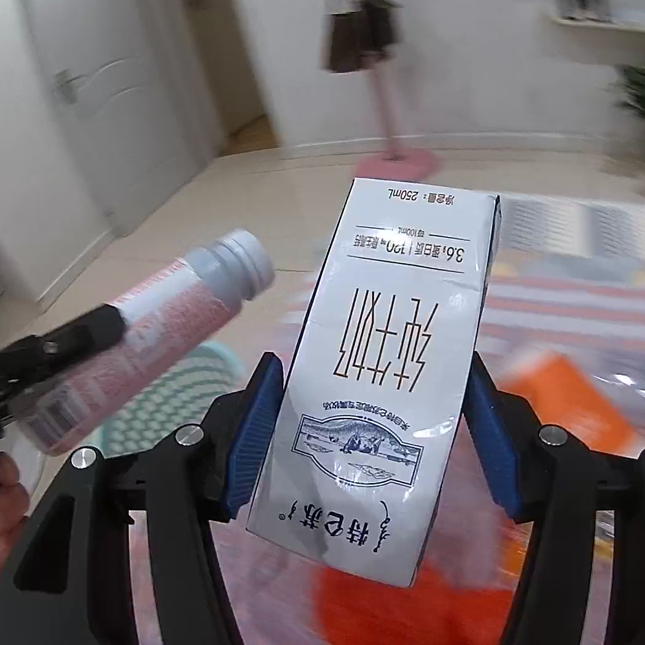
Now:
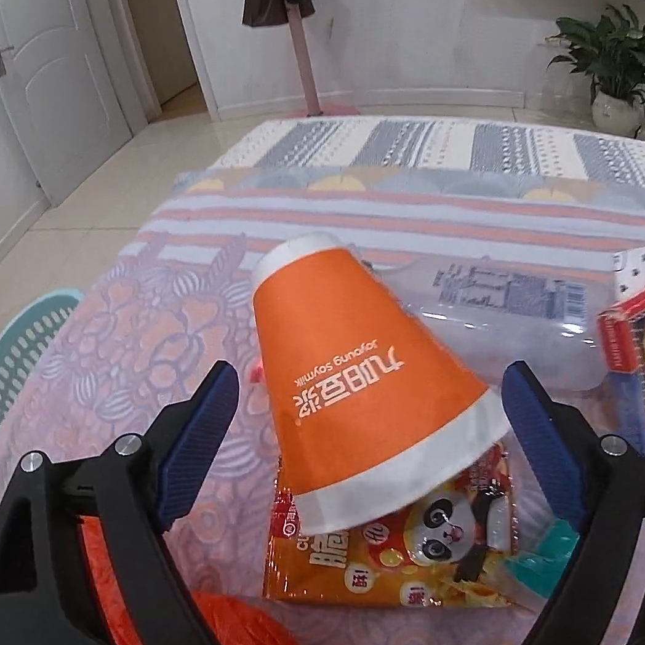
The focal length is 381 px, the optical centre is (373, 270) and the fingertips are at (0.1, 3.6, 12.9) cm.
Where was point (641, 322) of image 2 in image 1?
out of view
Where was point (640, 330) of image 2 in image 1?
out of view
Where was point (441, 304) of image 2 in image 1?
[606, 378]
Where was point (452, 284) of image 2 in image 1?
[610, 364]
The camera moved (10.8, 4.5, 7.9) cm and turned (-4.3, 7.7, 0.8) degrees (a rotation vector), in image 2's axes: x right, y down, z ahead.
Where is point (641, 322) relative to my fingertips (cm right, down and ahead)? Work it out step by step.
Same point in image 1: out of view, so can't triangulate
Depth by eye ≈ 12.9 cm
Right of the camera ≈ 11.2 cm
Down from the camera ≈ 2.2 cm
From the fingertips = (right, down, depth) − fingertips = (11.2, 2.2, 12.9) − (0.1, 3.6, 12.9) = (11.1, -1.4, 0.0) cm
Between the fingers? no
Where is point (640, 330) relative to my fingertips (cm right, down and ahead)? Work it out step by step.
Same point in image 1: out of view, so can't triangulate
Depth by eye ≈ 12.8 cm
Right of the camera ≈ 11.1 cm
Down from the camera ≈ 2.5 cm
From the fingertips = (right, down, depth) − fingertips = (11.1, 2.5, 12.8) − (0.1, 3.6, 12.9) = (11.0, -1.1, -0.1) cm
Between the fingers? no
